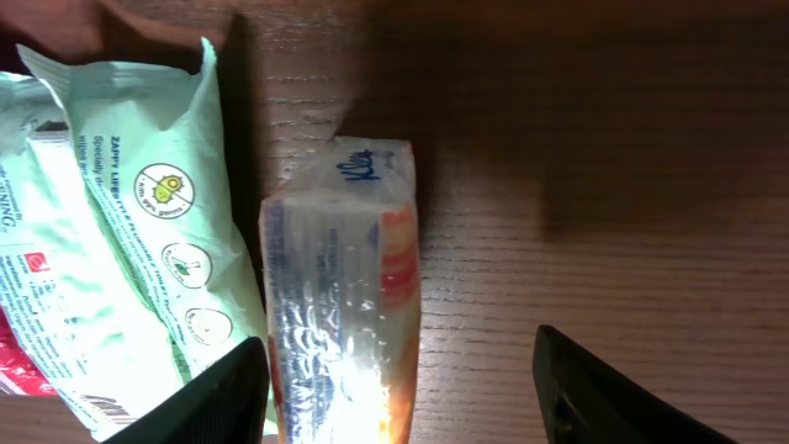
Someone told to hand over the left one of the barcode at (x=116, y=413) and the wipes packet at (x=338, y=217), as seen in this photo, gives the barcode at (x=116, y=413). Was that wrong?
no
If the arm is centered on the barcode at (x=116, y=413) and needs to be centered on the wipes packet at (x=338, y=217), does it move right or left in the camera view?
right
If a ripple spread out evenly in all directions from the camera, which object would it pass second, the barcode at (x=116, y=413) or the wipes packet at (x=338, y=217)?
the barcode
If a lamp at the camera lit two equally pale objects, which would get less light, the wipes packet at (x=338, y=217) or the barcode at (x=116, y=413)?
the barcode
